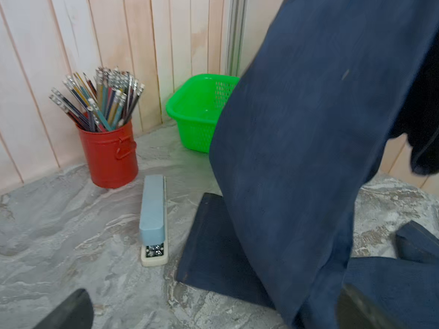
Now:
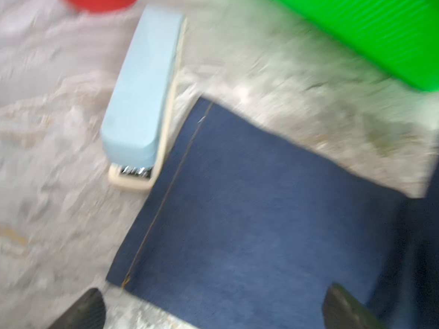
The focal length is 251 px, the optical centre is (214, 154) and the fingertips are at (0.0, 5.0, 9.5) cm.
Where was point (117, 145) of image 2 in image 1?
[147, 231]
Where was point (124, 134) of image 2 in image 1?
[150, 226]
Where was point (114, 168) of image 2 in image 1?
[143, 255]
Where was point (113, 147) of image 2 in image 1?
[145, 232]
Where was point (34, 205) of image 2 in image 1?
[103, 288]
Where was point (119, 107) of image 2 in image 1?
[144, 217]
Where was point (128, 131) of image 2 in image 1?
[151, 224]
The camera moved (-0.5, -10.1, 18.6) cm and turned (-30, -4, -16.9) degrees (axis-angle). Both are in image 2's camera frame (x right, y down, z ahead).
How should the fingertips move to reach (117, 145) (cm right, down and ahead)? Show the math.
Same point in image 1: (147, 231)
Lens distortion: small, but non-square pixels can throw off triangulation
Estimated depth ≈ 14.9 cm
Right of the camera = (x - centre x) · depth / focal length = (117 - 214) · 14.9 / 251 = -5.8 cm
Down from the camera = (y - centre y) · depth / focal length = (145 - 154) · 14.9 / 251 = -0.5 cm
Offset = (right, down, depth) - fingertips = (-5.8, -0.5, 14.9) - (0.0, 5.0, 9.5) = (-5.8, -5.5, 5.4) cm
If I closed now, would that point be between the fingertips? no
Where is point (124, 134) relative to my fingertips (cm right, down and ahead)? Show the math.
Same point in image 1: (150, 226)
Lens distortion: small, but non-square pixels can throw off triangulation
Estimated depth ≈ 14.9 cm
Right of the camera = (x - centre x) · depth / focal length = (124 - 214) · 14.9 / 251 = -5.3 cm
Down from the camera = (y - centre y) · depth / focal length = (134 - 154) · 14.9 / 251 = -1.2 cm
Offset = (right, down, depth) - fingertips = (-5.3, -1.2, 14.9) - (0.0, 5.0, 9.5) = (-5.3, -6.2, 5.4) cm
If I closed now, would that point be between the fingertips? no
